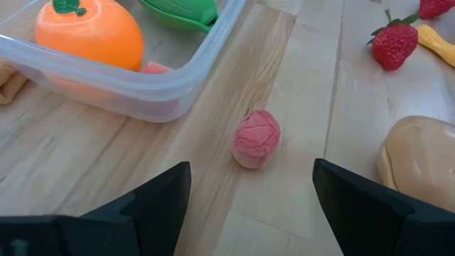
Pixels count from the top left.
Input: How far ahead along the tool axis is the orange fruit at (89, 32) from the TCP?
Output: 21 millimetres.
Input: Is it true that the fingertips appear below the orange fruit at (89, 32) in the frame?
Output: Yes.
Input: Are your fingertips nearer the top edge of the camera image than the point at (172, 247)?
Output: Yes.
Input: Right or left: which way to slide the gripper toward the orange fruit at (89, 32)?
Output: Left.
